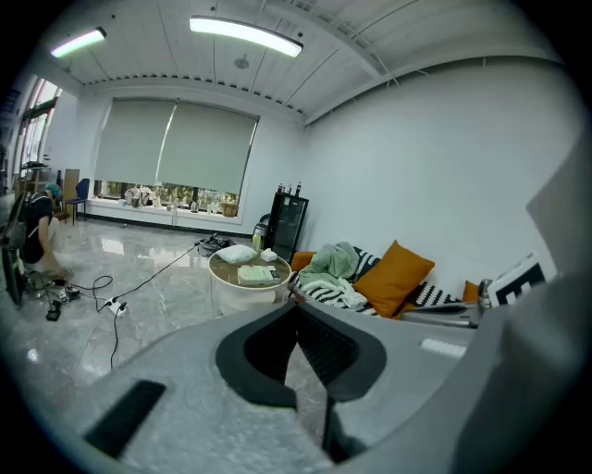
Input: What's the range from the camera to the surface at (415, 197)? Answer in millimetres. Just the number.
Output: 944
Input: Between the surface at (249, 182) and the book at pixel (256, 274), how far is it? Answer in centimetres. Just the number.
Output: 235.1
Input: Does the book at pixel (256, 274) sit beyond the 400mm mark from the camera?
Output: yes
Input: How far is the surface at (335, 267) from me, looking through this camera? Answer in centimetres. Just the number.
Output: 116.9
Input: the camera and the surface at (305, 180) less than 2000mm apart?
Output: no
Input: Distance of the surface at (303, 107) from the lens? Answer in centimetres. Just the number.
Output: 239.1
